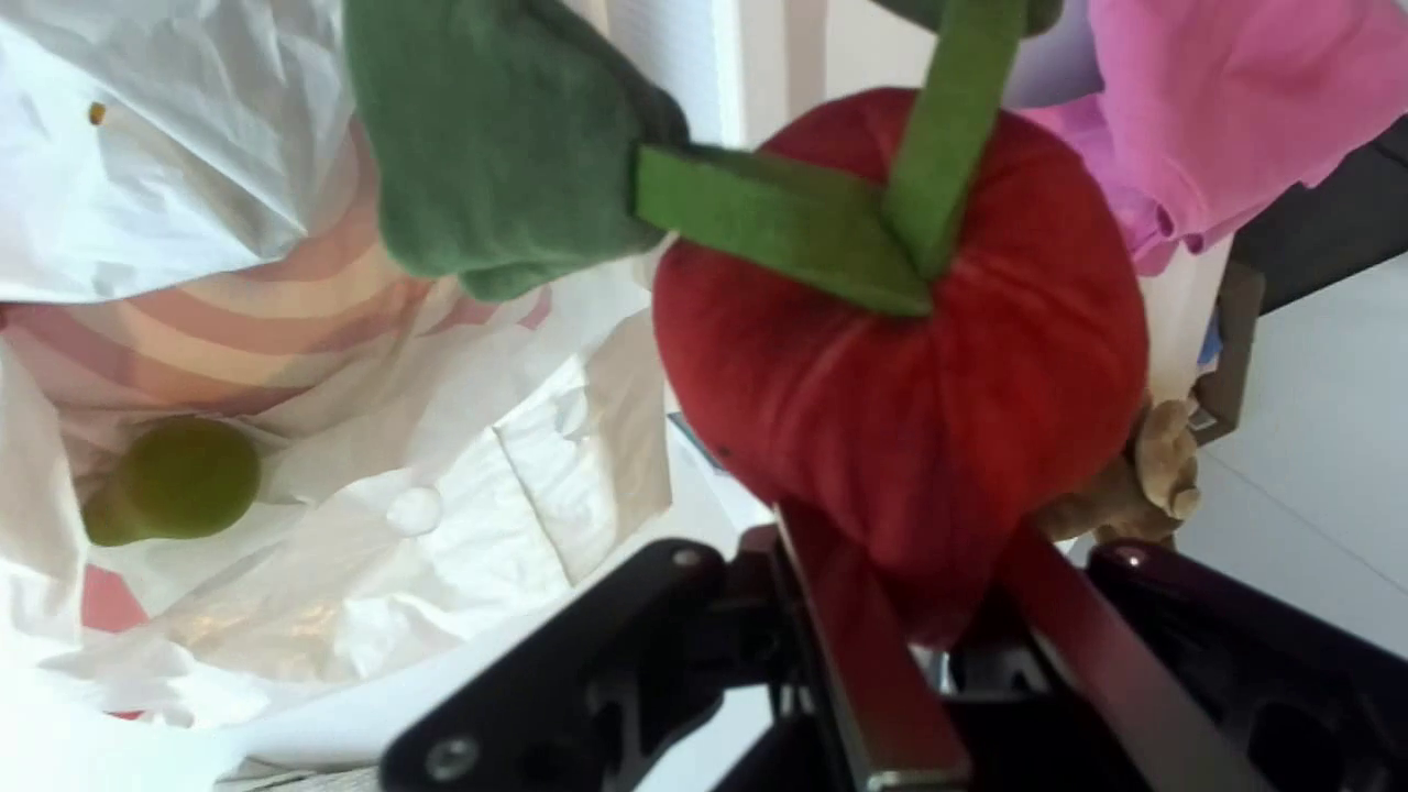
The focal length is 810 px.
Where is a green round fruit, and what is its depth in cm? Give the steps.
Location: (188, 479)
Edge pixels: (165, 418), (176, 539)
Apparent span = √((176 − 165)² + (539 − 418)²) = 121 px
Actual span ≈ 6.9 cm
Distance = focal length × actual span / apparent span = 810 × 6.9 / 121 = 46.2 cm
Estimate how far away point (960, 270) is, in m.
0.112
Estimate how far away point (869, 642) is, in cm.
9.3
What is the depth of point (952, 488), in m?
0.109
